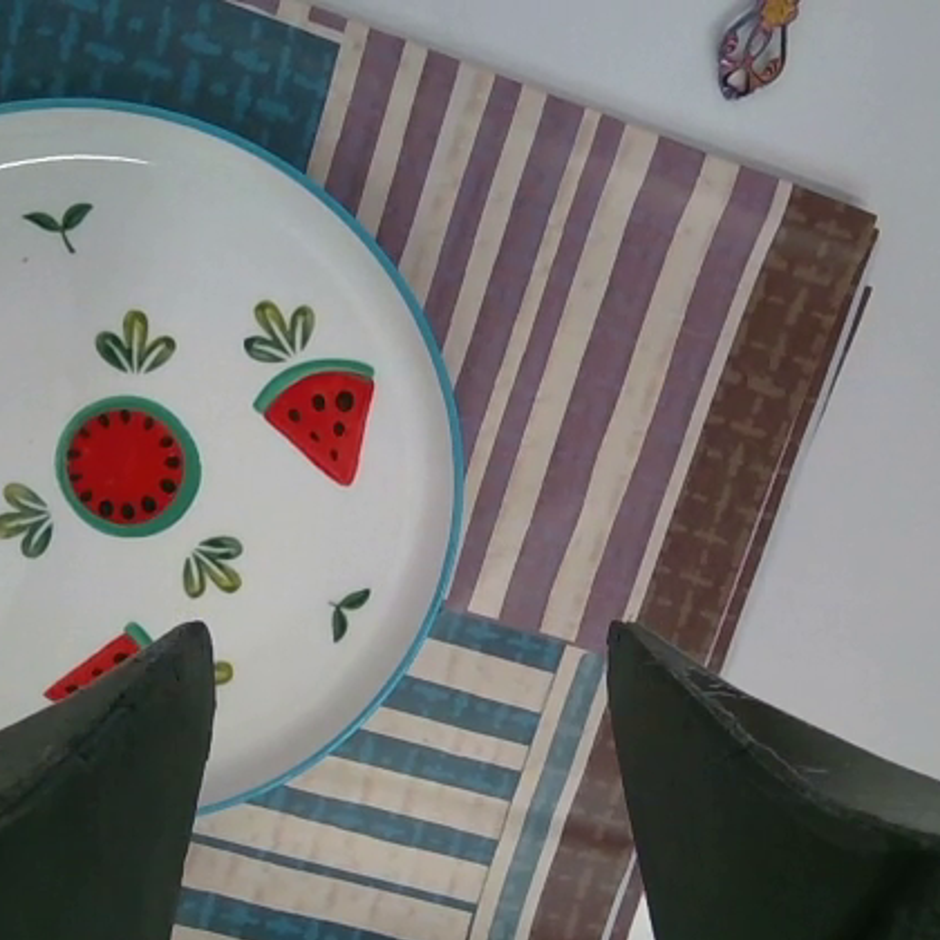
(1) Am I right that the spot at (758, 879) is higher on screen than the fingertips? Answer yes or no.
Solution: No.
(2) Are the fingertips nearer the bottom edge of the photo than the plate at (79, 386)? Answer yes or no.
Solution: Yes.
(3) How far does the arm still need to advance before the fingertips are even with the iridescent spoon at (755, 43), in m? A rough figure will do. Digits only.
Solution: 0.20
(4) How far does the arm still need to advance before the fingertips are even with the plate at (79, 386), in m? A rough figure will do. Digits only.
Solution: 0.12
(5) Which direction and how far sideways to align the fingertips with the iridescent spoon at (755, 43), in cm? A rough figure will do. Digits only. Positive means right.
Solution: 11
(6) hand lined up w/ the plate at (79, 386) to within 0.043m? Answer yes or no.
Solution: No.
